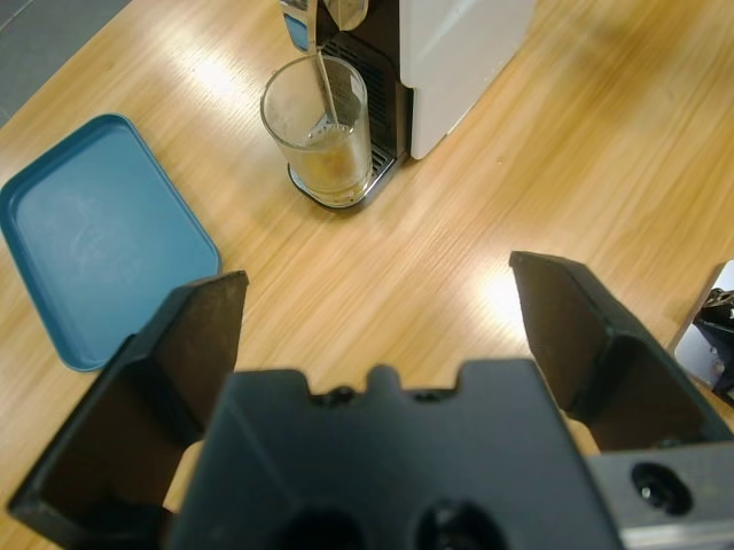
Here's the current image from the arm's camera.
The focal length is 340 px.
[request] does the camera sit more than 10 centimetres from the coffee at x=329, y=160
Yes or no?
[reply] Yes
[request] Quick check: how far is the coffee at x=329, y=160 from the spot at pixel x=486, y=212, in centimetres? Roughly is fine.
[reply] 16 centimetres
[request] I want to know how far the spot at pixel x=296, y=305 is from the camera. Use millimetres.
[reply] 315 millimetres
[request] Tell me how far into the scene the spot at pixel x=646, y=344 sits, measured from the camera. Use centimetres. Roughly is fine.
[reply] 7 centimetres
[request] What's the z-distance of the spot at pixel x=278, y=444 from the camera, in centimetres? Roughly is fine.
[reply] 5 centimetres
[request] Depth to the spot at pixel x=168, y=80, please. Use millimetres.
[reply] 375 millimetres
